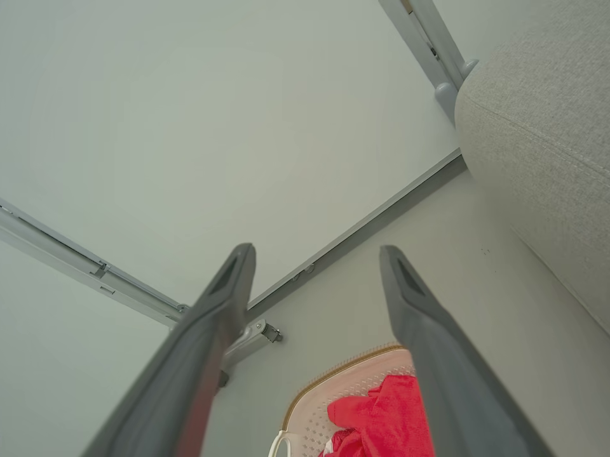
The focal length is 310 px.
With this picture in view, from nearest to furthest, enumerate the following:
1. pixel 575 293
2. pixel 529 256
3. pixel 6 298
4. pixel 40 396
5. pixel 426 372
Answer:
pixel 426 372, pixel 575 293, pixel 529 256, pixel 6 298, pixel 40 396

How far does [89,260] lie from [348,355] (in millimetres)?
766

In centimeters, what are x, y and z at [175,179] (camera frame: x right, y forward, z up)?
(-32.2, 77.3, 12.2)

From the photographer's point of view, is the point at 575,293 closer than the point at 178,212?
Yes

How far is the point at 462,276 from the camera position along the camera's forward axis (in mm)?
617

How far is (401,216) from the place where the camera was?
85.9cm

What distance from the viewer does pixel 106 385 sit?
71.8 centimetres

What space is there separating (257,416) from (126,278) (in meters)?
0.547

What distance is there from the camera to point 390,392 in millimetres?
475

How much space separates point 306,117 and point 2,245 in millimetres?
755

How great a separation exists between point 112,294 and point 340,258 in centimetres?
63.7

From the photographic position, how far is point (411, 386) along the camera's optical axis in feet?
1.509

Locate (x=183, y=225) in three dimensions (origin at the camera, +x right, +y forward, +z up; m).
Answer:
(-0.328, 0.847, 0.009)

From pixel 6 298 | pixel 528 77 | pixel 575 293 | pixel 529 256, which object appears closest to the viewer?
pixel 528 77

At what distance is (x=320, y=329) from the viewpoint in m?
0.824

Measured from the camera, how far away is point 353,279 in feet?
2.778

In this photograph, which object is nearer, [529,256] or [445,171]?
[529,256]

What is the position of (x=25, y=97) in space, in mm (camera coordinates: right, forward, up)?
(-602, 646, 283)

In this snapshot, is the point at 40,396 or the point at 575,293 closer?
the point at 575,293

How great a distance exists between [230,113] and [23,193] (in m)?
0.585

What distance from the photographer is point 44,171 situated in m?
0.745

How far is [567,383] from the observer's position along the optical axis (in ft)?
1.337

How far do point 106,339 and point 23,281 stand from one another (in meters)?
0.226
